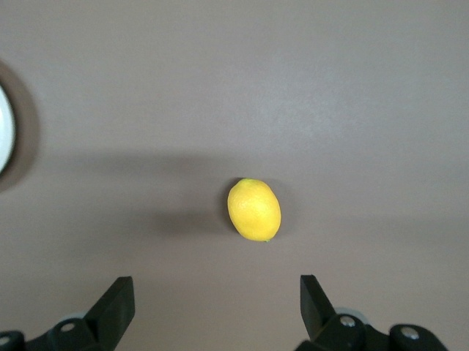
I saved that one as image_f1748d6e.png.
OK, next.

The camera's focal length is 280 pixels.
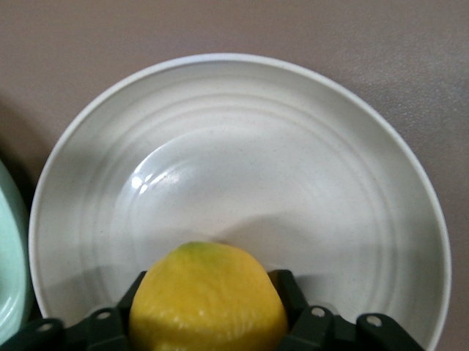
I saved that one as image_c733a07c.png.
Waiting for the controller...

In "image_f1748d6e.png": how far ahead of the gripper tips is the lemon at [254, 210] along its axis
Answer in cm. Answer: ~17.2 cm
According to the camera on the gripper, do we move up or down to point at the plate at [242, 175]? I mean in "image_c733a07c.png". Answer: up
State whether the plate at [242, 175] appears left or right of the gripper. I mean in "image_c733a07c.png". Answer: right
